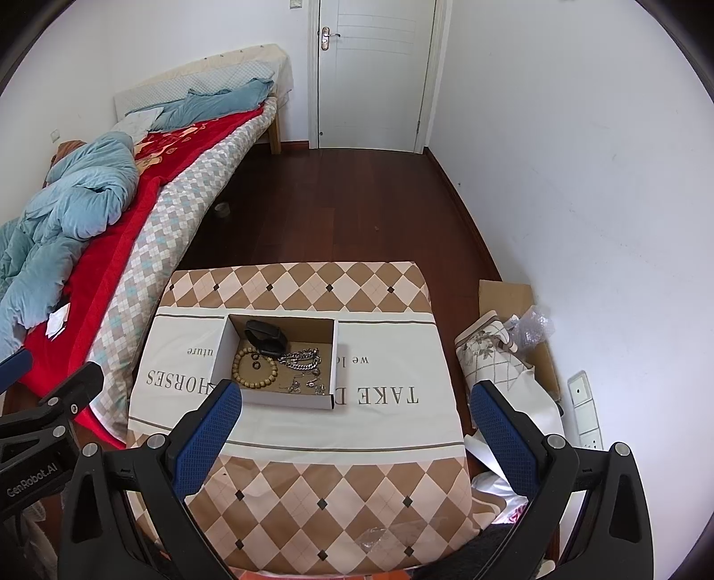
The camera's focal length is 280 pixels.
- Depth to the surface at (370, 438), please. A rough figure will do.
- 0.4 m.
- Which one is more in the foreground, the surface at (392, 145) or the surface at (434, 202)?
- The surface at (434, 202).
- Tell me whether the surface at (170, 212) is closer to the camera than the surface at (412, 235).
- Yes.
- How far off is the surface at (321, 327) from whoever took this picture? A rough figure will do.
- 0.4 m.
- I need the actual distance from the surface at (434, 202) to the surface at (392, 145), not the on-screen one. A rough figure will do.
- 0.8 m.
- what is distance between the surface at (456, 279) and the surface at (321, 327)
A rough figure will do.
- 1.0 m.
